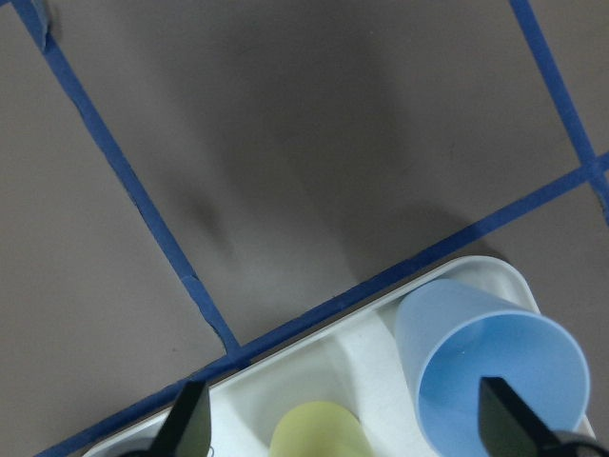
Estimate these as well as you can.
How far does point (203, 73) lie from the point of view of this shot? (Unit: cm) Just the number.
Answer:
24
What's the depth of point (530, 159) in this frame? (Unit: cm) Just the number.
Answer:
26
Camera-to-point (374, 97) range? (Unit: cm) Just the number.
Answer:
25
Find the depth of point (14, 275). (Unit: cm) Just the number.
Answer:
25
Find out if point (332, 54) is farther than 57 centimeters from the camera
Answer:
no
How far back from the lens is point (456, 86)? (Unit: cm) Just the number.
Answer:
25
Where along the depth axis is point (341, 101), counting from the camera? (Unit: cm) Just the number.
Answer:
25
